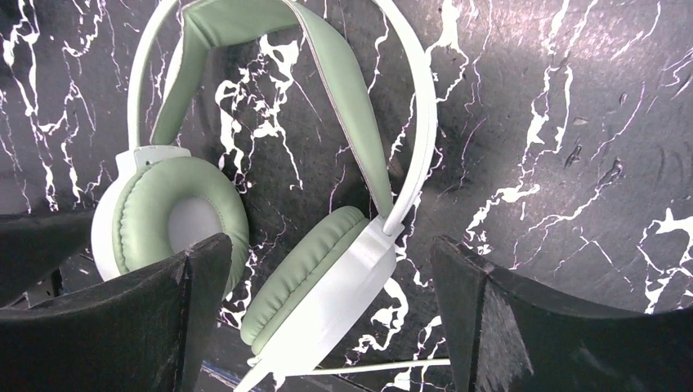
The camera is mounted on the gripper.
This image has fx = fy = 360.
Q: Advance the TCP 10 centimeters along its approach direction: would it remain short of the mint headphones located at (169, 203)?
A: nope
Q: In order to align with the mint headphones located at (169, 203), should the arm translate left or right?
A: To center on the mint headphones located at (169, 203), the arm must translate left.
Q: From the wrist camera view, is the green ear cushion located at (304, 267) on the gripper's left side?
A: yep
